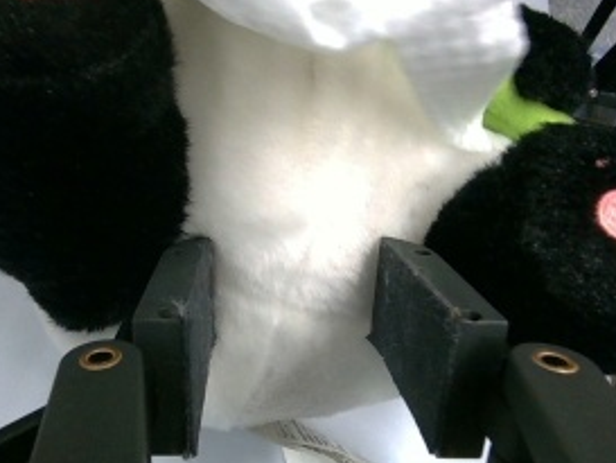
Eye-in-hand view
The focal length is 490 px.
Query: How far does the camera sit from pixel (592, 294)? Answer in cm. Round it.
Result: 9 centimeters.
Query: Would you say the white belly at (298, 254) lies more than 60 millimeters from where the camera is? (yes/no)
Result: Yes.
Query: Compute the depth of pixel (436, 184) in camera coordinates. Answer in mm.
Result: 101 millimeters.
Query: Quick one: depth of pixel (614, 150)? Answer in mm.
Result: 94 millimeters.
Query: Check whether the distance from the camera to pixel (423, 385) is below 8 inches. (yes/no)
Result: Yes.
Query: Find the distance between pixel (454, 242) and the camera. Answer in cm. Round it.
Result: 10 centimeters.
